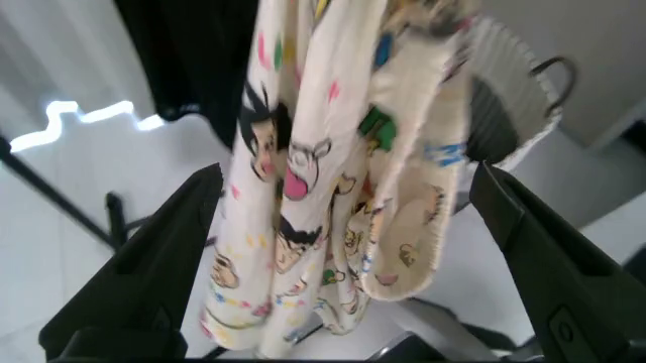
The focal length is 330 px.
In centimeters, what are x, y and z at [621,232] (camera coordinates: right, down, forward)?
(83.4, 13.9, 90.3)

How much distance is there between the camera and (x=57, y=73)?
899mm

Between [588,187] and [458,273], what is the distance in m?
0.74

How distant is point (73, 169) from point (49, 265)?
296mm

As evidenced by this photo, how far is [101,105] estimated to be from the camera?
3.344ft

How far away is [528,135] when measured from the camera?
785mm

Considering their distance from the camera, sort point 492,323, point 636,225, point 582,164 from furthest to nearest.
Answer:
1. point 582,164
2. point 636,225
3. point 492,323

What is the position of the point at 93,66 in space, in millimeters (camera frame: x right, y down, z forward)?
(-632, -326, 920)

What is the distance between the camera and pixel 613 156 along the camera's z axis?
1208mm

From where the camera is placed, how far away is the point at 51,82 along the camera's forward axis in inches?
36.01

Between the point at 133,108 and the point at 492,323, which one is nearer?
the point at 492,323

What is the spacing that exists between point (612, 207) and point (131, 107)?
162.5 cm

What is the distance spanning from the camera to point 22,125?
3.144ft

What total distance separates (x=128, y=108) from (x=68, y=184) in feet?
0.96

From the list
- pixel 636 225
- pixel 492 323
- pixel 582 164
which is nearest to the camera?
pixel 492 323

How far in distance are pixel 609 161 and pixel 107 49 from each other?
1.69 metres

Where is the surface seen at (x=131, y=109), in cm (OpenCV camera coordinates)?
(-60.9, -23.7, 106.9)

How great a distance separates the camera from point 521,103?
819mm

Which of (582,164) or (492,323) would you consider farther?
(582,164)

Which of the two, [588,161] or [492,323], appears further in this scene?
[588,161]

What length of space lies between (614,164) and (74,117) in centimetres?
187.5

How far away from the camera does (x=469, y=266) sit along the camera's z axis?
0.79m

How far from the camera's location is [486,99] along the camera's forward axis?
0.97m
